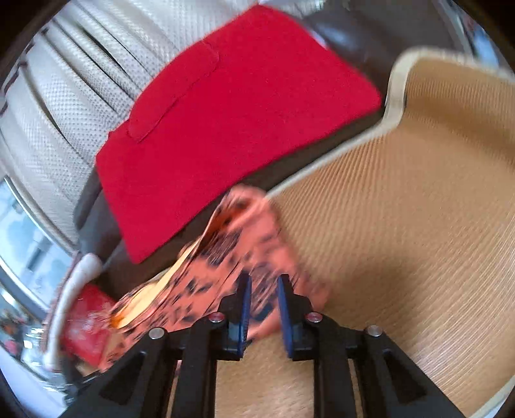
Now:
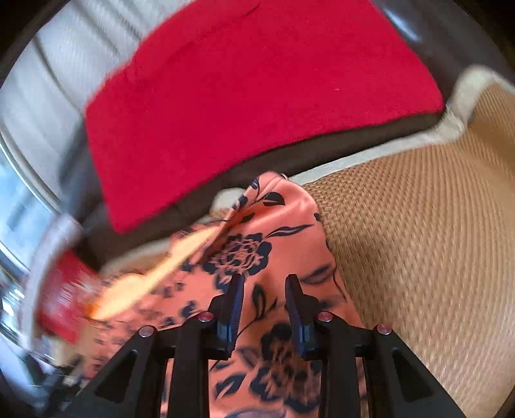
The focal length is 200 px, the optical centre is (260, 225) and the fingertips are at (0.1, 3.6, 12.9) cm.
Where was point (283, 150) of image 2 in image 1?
[254, 174]
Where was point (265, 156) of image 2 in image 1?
[242, 181]
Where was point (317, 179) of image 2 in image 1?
[281, 191]
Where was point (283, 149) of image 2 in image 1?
[254, 174]
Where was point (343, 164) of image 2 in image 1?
[299, 176]
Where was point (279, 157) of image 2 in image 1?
[254, 180]
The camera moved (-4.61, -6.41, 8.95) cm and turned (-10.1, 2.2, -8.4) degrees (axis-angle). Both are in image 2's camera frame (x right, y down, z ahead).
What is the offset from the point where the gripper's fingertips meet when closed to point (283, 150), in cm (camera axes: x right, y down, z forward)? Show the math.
Same point in image 1: (254, 174)
Lens distortion: small
Corrected for the turn = (254, 174) rotated by (10.1, -2.2, 8.4) degrees = (256, 133)
Disparity in x = 256 − 283 = -27 px
Pixels from centre = 256 − 260 = -4 px
Depth = (focal length × move right − pixels from centre × move ahead) ÷ disparity = (200 × (-4.61) − (-4) × 8.95) ÷ (-27) = (-922 − (-35.8)) ÷ (-27) = -886.2 ÷ (-27) = 32.8 cm
Right of the camera ≈ 3.9 cm
Down from the camera ≈ -13.1 cm
Offset = (right, down, depth) − fingertips = (3.9, -13.1, 32.8) − (0.1, 3.6, 12.9) = (3.8, -16.7, 19.9) cm
Between the fingers? no
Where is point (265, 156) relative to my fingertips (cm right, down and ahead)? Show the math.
Same point in image 1: (242, 181)
Lens distortion: small
Corrected for the turn = (242, 181) rotated by (10.1, -2.2, 8.4) degrees = (243, 139)
Disparity in x = 243 − 265 = -22 px
Pixels from centre = 243 − 260 = -17 px
Depth = (focal length × move right − pixels from centre × move ahead) ÷ disparity = (200 × (-4.61) − (-17) × 8.95) ÷ (-22) = (-922 − (-152.15)) ÷ (-22) = -769.85 ÷ (-22) = 35.0 cm
Right of the camera ≈ 0.9 cm
Down from the camera ≈ -12.7 cm
Offset = (right, down, depth) − fingertips = (0.9, -12.7, 35.0) − (0.1, 3.6, 12.9) = (0.8, -16.3, 22.1) cm
Between the fingers? no
